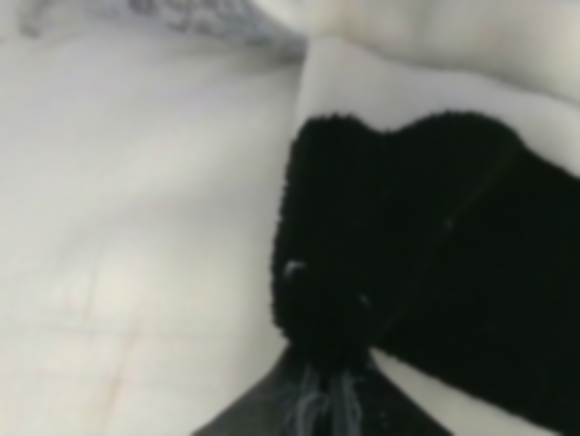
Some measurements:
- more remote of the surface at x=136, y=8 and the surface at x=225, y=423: The surface at x=136, y=8
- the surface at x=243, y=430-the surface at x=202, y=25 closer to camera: The surface at x=243, y=430
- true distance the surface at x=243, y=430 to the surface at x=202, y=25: 308mm
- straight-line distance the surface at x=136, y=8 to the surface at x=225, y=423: 324mm
